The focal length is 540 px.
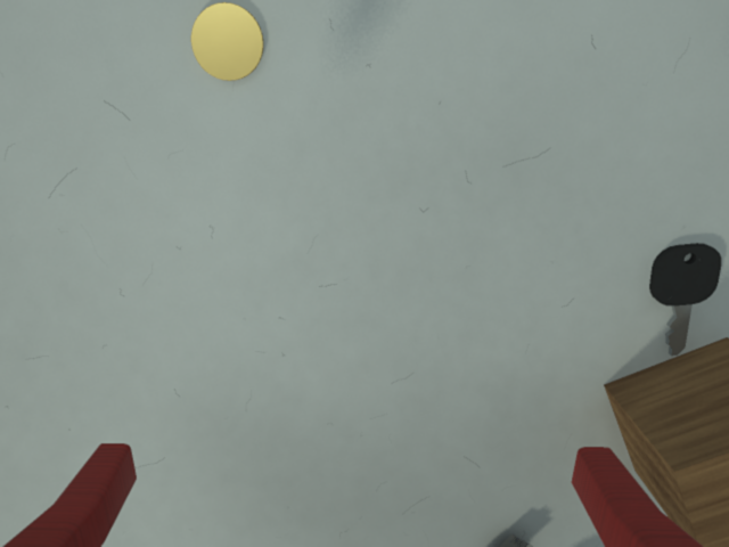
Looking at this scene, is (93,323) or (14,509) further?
(14,509)

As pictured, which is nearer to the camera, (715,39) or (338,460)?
(715,39)

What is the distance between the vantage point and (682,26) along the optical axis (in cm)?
16.7

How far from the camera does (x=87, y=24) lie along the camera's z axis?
0.512ft

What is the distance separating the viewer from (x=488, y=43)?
16.5 cm

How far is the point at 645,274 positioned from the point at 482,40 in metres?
0.100

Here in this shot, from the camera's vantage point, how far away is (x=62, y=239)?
180mm

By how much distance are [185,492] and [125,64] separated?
16.8 cm

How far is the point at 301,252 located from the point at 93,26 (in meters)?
0.093

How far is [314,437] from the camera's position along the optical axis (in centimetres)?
21.6

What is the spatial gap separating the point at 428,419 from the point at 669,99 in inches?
5.44

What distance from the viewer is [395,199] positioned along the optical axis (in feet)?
0.595

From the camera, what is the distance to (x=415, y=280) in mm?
193

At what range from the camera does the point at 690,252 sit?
0.627 ft

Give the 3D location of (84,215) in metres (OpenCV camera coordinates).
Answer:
(-0.094, -0.019, 0.177)

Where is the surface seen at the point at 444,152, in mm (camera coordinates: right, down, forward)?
(26, -39, 176)
